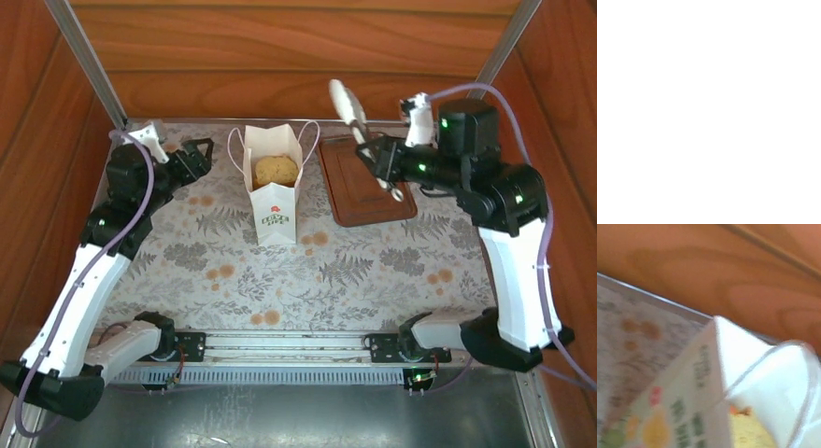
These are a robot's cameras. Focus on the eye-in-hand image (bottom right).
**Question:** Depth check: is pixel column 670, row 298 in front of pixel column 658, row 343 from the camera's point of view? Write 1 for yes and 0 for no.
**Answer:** 0

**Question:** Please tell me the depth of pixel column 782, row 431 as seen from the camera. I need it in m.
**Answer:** 0.364 metres

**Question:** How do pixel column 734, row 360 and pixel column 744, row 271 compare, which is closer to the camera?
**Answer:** pixel column 734, row 360

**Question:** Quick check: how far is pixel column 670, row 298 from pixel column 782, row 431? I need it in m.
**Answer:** 0.411 metres

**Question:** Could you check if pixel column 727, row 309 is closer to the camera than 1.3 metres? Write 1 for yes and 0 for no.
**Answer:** 1

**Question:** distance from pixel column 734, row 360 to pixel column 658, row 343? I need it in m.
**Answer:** 0.326 metres

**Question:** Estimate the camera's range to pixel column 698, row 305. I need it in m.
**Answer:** 0.730 metres

